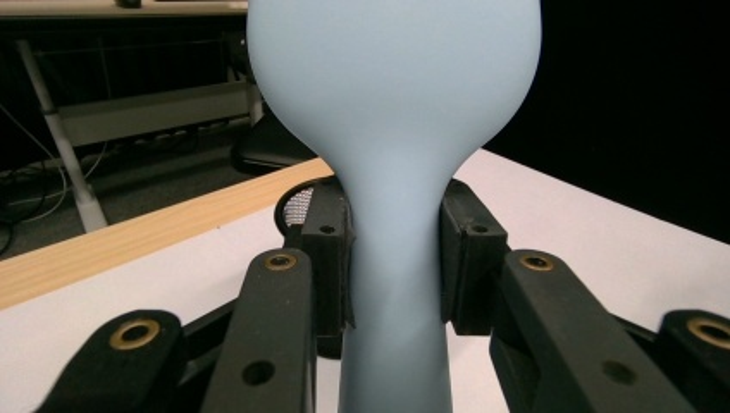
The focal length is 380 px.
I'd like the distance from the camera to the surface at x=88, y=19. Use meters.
0.82 m
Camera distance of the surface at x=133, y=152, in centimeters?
184 cm
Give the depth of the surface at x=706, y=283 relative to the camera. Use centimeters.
35 cm
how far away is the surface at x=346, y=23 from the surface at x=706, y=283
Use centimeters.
44 cm
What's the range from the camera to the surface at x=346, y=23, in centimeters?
8 cm
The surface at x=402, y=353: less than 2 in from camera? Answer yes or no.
no
